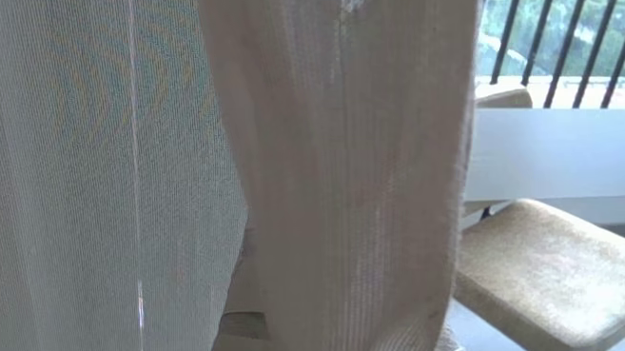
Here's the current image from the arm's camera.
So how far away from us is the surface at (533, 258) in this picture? 1776 mm
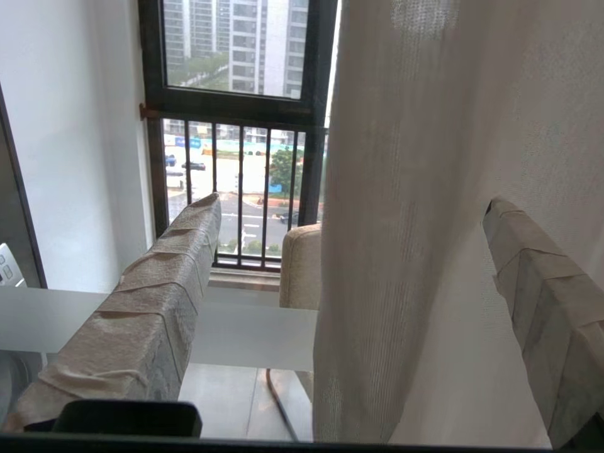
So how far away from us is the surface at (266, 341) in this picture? 380 mm
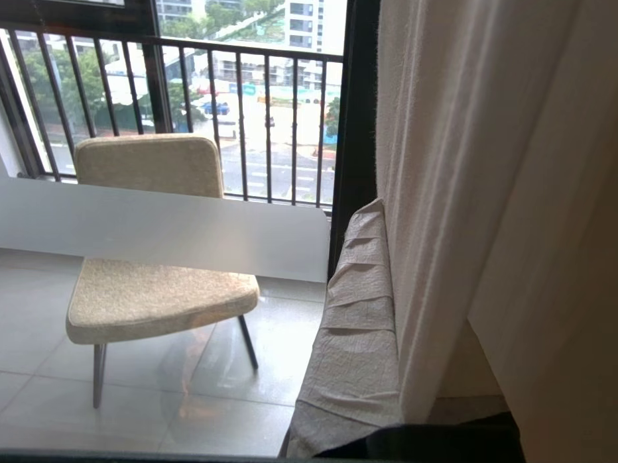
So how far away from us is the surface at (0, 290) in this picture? 1957 mm
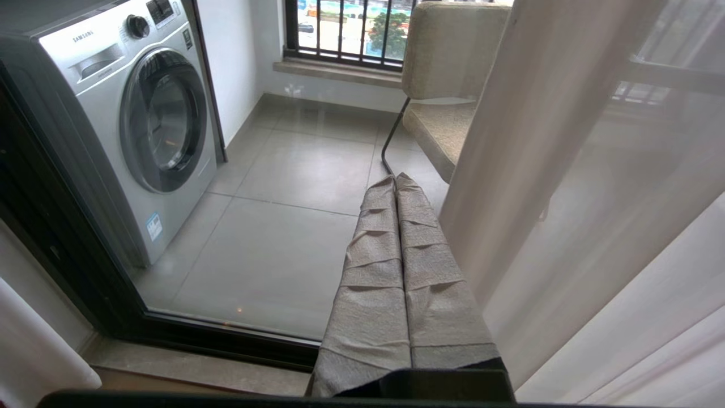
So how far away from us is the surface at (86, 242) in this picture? 872 mm
